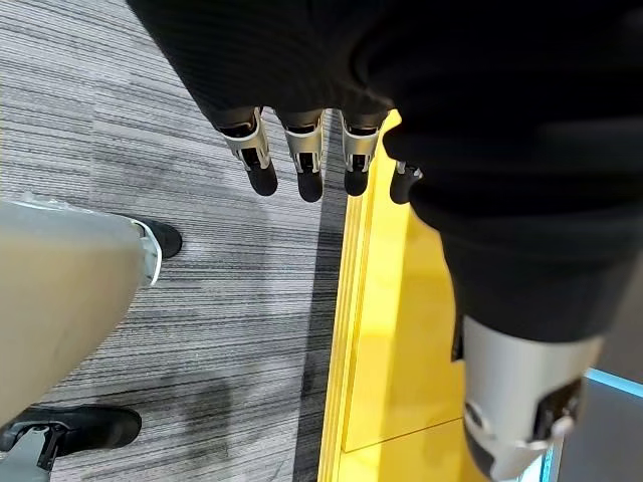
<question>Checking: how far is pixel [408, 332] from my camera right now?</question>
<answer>55.4 centimetres.</answer>
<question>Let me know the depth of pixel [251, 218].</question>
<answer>63.7 centimetres.</answer>
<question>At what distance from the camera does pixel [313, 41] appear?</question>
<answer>6.2 centimetres.</answer>
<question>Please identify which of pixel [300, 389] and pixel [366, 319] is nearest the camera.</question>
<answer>Pixel [366, 319].</answer>
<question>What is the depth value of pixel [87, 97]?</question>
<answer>50.7 centimetres.</answer>
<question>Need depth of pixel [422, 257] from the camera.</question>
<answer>55.8 centimetres.</answer>
